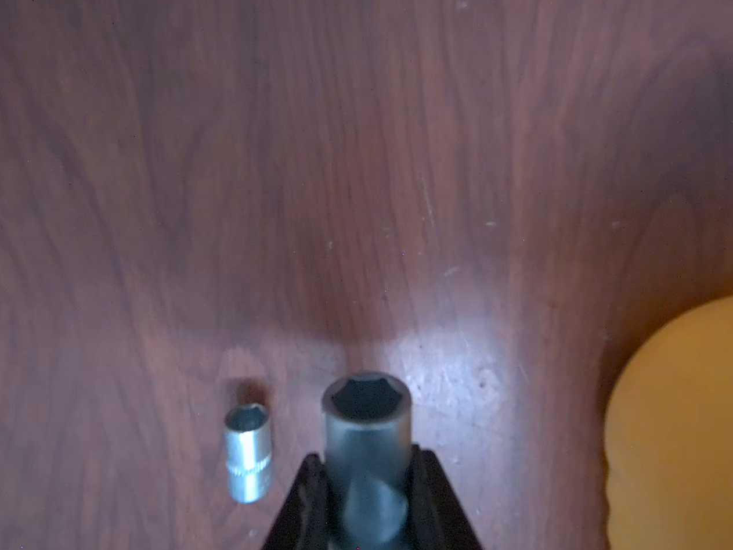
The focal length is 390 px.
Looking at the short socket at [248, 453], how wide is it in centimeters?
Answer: 1.4 cm.
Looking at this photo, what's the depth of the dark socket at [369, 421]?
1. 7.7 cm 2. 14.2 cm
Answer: 1
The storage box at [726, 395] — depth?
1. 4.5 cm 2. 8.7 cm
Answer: 2
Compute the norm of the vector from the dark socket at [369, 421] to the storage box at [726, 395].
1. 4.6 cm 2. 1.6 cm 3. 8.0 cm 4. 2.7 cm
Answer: 3
